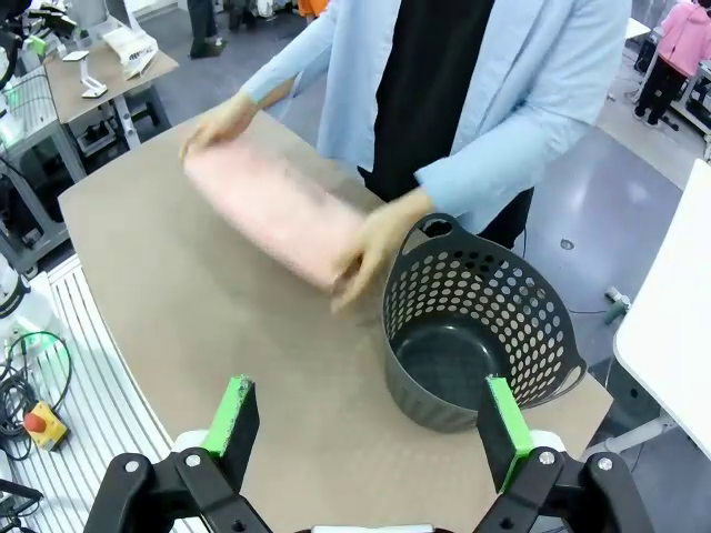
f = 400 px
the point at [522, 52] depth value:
47 centimeters
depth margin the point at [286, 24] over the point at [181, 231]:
283 centimeters
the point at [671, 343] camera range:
67 centimeters
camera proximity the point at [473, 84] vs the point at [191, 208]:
the point at [473, 84]
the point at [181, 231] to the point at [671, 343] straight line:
107 centimeters
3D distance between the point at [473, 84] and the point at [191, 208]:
61 centimeters
